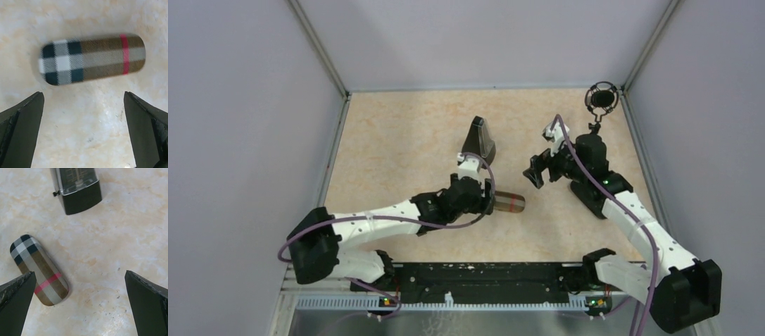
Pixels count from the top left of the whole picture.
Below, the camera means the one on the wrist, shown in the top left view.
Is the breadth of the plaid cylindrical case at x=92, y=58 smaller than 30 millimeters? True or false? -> false
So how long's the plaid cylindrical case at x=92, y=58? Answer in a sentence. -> The real-world length of the plaid cylindrical case at x=92, y=58 comes to approximately 15.8 centimeters.
